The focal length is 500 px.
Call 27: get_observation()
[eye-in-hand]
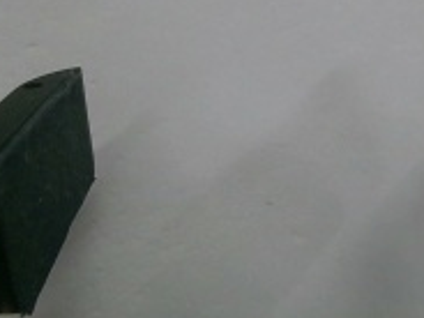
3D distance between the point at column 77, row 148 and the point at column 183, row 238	3 cm.
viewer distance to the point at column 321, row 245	11 cm.
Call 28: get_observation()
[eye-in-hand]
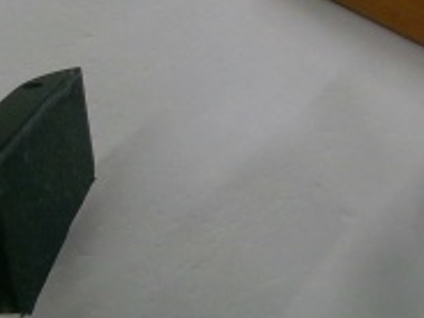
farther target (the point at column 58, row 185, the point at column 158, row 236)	The point at column 158, row 236.
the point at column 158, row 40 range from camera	13 cm.
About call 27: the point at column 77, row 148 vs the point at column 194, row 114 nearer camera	The point at column 77, row 148.
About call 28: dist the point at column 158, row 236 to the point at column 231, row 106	4 cm.
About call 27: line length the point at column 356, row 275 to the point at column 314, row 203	2 cm.
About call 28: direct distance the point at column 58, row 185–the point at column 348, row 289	7 cm.
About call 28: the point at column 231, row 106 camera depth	13 cm.
